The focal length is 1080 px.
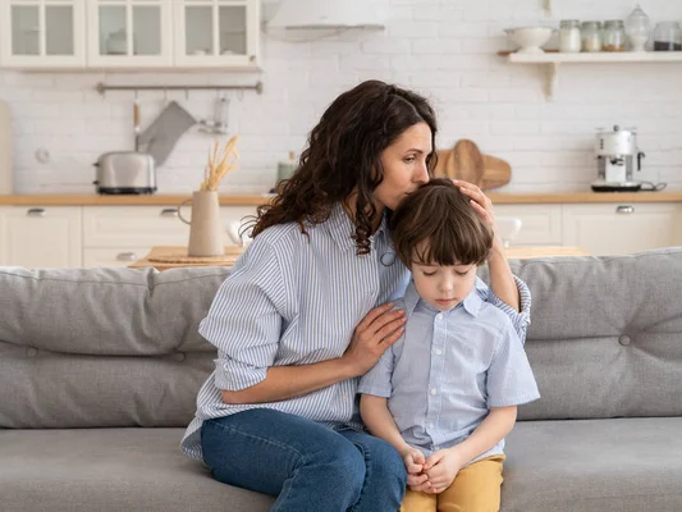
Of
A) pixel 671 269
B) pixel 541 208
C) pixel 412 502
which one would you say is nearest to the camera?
pixel 412 502

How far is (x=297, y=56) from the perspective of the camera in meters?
6.07

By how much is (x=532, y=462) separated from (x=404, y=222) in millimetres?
527

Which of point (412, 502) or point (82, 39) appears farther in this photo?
point (82, 39)

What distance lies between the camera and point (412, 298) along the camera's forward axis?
7.00 ft

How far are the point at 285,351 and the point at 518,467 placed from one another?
497mm

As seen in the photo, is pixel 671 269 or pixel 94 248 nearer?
pixel 671 269

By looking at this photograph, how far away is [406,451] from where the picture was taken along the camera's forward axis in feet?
6.54

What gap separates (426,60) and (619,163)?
3.95 ft

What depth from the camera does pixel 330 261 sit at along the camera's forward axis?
2.10 metres

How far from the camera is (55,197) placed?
5.54 meters

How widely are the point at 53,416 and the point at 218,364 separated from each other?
54cm

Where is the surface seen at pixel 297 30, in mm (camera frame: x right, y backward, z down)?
(-245, -6065, -1270)

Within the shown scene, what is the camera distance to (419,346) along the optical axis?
2097mm

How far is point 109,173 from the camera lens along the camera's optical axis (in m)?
5.70

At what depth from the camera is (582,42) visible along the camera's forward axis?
5.91 meters

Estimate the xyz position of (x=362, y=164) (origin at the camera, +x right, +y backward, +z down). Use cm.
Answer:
(4, -205, -17)

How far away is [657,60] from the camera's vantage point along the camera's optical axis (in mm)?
5896

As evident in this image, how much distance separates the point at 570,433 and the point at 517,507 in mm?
371

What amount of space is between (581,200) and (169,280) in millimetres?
3438

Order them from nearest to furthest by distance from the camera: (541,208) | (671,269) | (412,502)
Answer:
(412,502) → (671,269) → (541,208)

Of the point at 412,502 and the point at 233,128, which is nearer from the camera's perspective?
the point at 412,502

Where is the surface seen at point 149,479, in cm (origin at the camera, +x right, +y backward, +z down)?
(-35, -198, 41)
